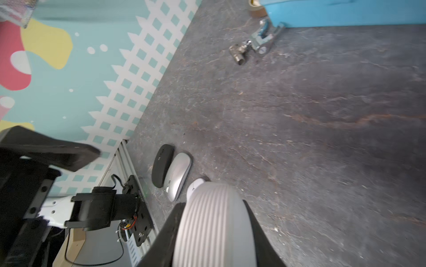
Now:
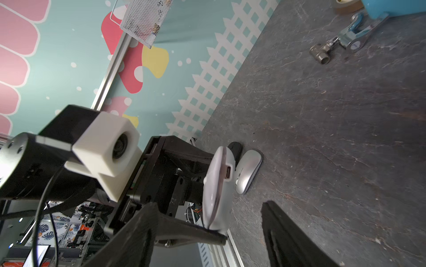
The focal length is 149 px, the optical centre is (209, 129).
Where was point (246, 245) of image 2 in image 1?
hidden
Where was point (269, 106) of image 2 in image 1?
[198, 105]
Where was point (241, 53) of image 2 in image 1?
[171, 43]
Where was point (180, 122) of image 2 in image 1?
[103, 123]
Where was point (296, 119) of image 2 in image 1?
[220, 119]
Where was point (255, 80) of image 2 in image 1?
[185, 76]
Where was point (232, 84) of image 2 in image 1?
[164, 78]
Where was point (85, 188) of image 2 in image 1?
moved
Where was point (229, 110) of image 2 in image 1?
[161, 108]
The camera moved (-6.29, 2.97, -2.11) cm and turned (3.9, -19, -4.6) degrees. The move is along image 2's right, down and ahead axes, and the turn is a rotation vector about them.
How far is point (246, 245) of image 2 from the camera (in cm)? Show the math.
Match in image 1: hidden, so can't triangulate
Depth ≈ 32.6 cm
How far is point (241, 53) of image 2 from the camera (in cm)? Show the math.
Match in image 1: (171, 43)
Lens distortion: small, but non-square pixels can throw off triangulation
Depth ≈ 67.5 cm
